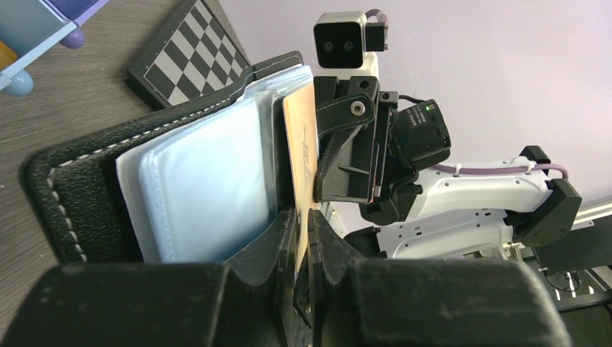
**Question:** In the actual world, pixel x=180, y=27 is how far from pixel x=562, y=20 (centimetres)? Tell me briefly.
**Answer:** Between pixel x=180, y=27 and pixel x=562, y=20, the distance is 72.9 cm.

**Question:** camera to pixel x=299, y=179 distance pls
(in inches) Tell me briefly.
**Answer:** Pixel x=299, y=179 sits 5.7 in from the camera.

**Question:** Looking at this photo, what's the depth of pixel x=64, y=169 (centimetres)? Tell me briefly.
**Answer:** Seen from the camera, pixel x=64, y=169 lies at a depth of 6.3 cm.

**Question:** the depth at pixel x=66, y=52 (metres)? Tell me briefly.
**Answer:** The range from the camera to pixel x=66, y=52 is 0.289 m.

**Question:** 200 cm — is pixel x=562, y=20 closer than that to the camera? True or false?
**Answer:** true

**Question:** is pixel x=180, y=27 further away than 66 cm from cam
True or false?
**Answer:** false

